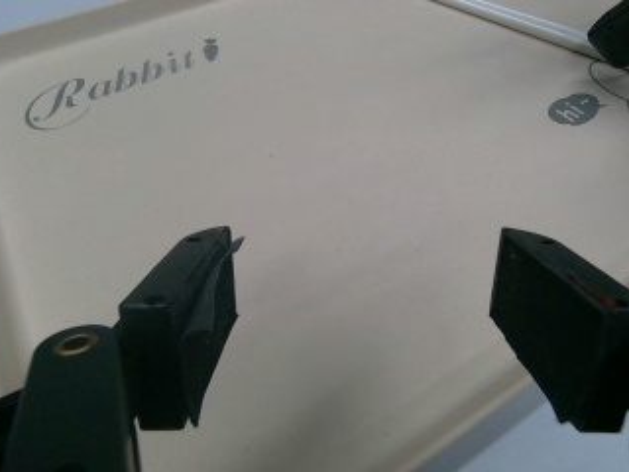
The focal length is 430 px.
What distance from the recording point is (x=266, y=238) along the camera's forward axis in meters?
0.17

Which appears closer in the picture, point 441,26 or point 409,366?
point 409,366

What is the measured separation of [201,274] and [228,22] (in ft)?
0.70

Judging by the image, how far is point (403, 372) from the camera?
0.468ft

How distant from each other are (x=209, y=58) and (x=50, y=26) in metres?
0.09

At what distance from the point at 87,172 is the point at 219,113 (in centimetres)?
6.5

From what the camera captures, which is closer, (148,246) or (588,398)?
(588,398)

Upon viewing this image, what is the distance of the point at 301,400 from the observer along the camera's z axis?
0.14 meters

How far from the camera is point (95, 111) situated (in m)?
0.21

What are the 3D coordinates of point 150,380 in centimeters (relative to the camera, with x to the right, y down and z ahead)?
(-2.7, 2.4, 7.1)

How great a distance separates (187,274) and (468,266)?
0.394 feet

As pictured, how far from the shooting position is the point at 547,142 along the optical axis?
0.656 ft

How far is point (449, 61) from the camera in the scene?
0.760ft

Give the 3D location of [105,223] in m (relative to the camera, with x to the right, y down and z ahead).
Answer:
(-0.085, -0.005, 0.174)

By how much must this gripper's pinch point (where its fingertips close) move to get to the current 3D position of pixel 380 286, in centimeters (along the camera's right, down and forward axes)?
(1.2, 1.1, 4.7)

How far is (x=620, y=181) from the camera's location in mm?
187

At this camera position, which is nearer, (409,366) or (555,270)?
(555,270)

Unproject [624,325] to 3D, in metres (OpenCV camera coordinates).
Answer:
(0.049, 0.014, 0.065)

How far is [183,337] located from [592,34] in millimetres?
242

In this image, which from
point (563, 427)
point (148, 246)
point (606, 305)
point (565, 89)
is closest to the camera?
point (606, 305)

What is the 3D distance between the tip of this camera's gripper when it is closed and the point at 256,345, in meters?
0.06

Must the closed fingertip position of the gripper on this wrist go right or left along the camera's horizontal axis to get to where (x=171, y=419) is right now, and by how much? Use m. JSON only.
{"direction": "left", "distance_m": 0.036}

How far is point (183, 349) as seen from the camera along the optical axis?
0.07m

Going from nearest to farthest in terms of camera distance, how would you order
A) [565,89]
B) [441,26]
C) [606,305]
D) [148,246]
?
[606,305] → [148,246] → [565,89] → [441,26]

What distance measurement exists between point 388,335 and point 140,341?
3.89 inches

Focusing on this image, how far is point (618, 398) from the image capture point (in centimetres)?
6.9

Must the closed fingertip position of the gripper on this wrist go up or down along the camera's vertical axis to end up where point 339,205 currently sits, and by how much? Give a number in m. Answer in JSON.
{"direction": "up", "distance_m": 0.020}
